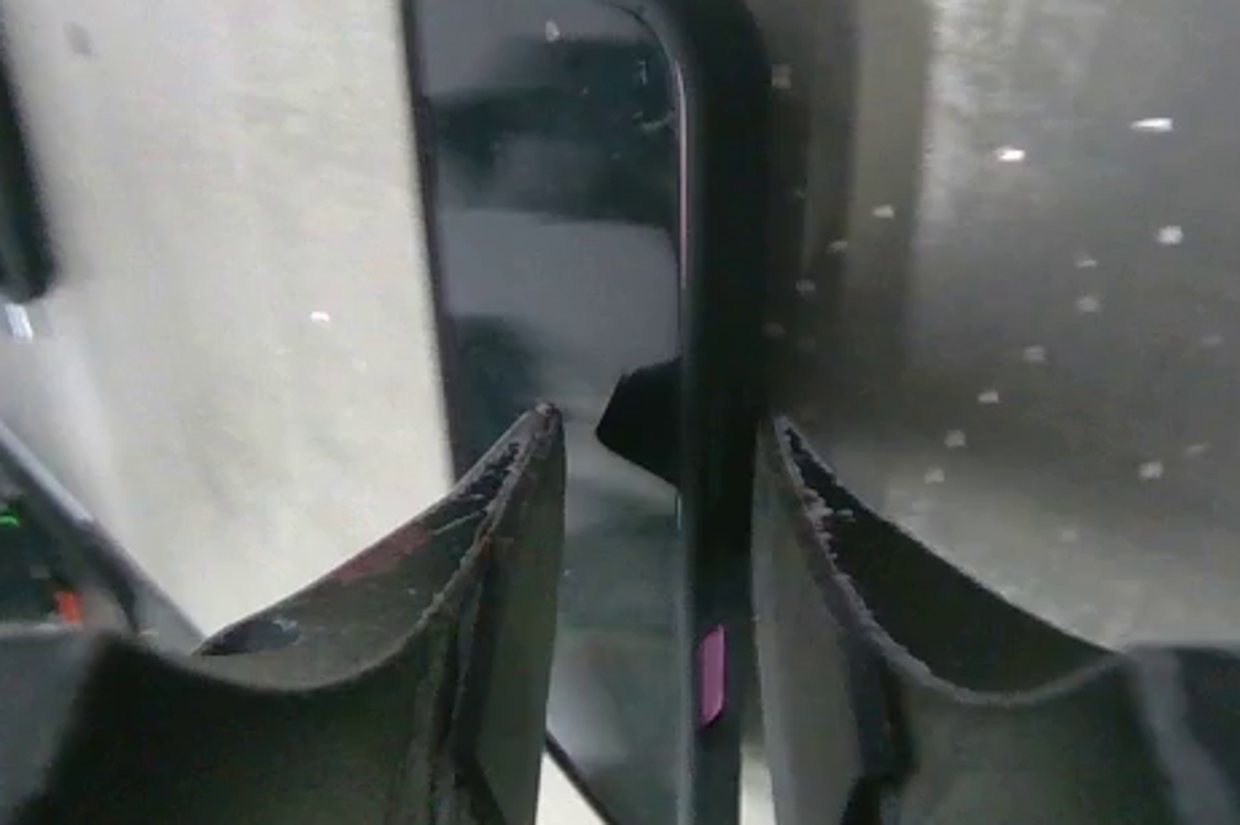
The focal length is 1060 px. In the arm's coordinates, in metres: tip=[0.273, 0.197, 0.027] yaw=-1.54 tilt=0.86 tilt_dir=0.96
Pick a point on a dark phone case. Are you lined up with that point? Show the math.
Dark phone case: pixel (706, 30)
Where the gripper would land if lowered vertically: (659, 431)
Error right in the picture ≈ 0.009 m
Error up in the picture ≈ 0.057 m
Picture right, in the arm's axes = (cos(yaw), sin(yaw)) = (cos(-1.54), sin(-1.54)) = (0.031, -1.000)
Picture up, in the arm's axes = (-sin(yaw), cos(yaw)) = (1.000, 0.031)
Move = error right × picture right + error up × picture up = 0.009 × (0.031, -1.000) + 0.057 × (1.000, 0.031) = (0.057, -0.007) m
New position = tip + move = (0.273, 0.197) + (0.057, -0.007) = (0.330, 0.190) m
Distance to move = √(0.057² + (-0.007)²) = 0.057 m
Lined up (within 0.02 m)? 0.057 ≥ 0.02, so no
